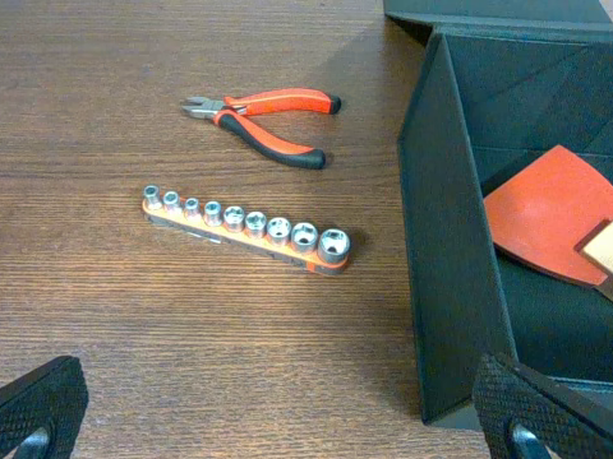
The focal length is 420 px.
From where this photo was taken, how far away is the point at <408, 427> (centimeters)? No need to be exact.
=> Approximately 19 cm.
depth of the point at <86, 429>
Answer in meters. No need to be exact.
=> Approximately 0.18 m.
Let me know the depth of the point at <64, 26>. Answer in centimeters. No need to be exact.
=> Approximately 35 cm.
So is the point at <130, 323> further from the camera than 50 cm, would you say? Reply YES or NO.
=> NO.
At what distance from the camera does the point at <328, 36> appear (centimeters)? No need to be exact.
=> Approximately 36 cm.
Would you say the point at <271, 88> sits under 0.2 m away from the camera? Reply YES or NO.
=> NO.
